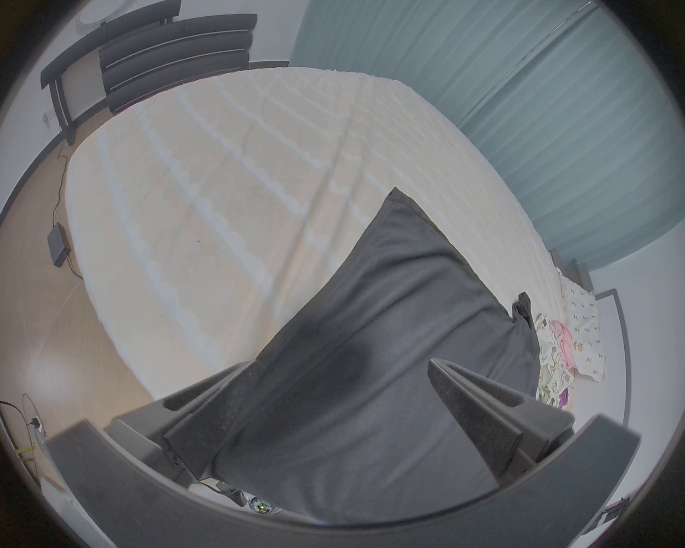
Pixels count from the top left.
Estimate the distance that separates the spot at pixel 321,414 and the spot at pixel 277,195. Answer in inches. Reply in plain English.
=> I get 8.9 in.
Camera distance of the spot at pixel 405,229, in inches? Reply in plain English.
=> Looks like 9.5 in.
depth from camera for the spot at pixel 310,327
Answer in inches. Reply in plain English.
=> 6.2 in.
